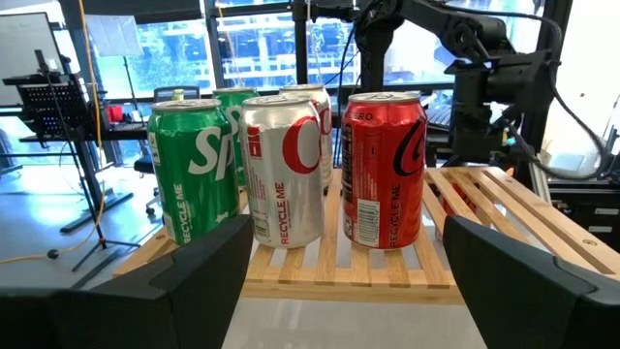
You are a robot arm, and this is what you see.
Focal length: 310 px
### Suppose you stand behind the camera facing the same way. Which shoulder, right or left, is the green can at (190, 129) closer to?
Left.

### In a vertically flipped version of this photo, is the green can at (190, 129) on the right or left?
Left.

